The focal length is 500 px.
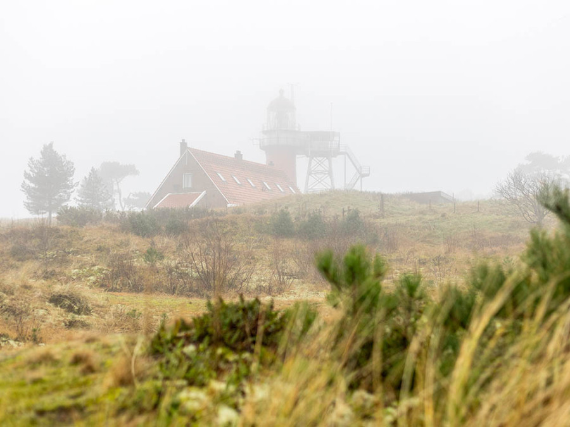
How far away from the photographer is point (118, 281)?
14.0 meters

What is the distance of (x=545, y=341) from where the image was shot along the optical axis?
257cm

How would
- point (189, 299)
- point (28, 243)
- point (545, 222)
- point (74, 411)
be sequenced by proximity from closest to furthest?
point (74, 411)
point (189, 299)
point (28, 243)
point (545, 222)

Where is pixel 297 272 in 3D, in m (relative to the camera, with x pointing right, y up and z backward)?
(0.40, -1.84, -15.46)

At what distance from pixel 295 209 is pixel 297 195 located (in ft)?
15.9

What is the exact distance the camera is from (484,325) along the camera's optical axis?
7.70 ft

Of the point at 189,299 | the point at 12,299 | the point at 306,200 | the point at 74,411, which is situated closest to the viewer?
the point at 74,411

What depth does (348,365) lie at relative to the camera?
2.88m

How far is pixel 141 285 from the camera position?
1376cm

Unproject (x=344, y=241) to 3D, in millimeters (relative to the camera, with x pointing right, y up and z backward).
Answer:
(2091, -984, -17703)

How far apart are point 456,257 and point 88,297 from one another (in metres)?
11.8

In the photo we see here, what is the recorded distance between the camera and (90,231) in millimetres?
19609

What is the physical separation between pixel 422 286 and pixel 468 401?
1.40 meters

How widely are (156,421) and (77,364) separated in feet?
3.55

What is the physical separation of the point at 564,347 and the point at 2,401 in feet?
9.38

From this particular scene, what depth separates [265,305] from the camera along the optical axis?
3.63 m

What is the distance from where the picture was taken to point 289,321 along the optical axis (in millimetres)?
3328

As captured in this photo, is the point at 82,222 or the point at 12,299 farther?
the point at 82,222

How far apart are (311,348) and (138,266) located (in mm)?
13371

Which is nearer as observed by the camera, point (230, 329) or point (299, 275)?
point (230, 329)

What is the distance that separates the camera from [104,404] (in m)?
2.43

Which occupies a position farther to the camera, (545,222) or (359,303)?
(545,222)

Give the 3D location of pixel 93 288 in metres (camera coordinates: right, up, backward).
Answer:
(-5.16, -2.03, -13.51)
